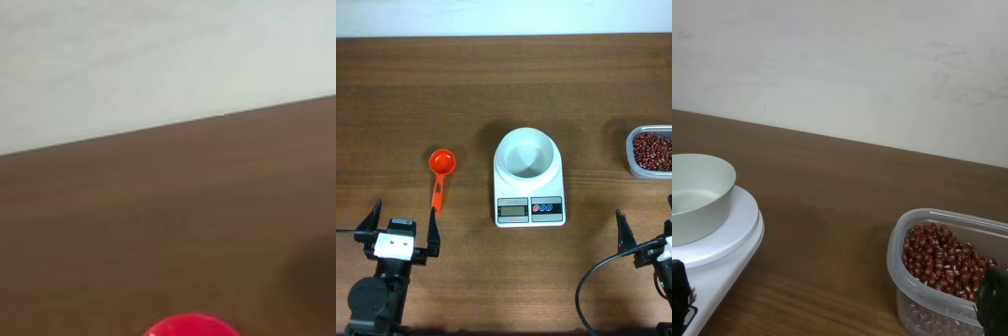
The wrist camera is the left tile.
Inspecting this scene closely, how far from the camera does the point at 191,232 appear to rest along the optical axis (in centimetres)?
44.1

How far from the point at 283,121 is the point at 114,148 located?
17.4 centimetres

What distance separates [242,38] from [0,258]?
1.097 feet

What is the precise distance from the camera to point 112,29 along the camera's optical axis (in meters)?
0.58

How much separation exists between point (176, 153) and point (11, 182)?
163 millimetres

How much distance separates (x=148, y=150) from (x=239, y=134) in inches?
3.62

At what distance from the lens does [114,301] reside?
0.38m

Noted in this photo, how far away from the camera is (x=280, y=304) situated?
0.36 m

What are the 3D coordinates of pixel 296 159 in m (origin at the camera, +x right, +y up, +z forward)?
(0.113, 0.007, 0.531)

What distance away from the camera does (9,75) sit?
0.58 meters

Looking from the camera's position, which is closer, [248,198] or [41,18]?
[248,198]

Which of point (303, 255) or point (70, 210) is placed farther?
point (70, 210)

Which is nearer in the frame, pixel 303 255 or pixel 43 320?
pixel 43 320

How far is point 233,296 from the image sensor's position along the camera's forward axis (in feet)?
1.22

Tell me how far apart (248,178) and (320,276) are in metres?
0.14

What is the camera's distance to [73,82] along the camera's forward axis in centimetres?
59.4

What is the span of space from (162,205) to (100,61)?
188 millimetres

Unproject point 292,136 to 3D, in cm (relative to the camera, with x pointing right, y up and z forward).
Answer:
(11.8, 3.0, 57.3)

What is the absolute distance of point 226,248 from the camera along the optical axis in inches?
16.52

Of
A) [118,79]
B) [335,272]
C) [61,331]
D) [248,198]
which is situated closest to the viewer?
[61,331]

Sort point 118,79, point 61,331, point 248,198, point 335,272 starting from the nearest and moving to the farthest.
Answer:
point 61,331
point 335,272
point 248,198
point 118,79

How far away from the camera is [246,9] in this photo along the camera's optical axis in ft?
1.95

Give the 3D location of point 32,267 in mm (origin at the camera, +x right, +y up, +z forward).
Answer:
(-101, -74, 419)
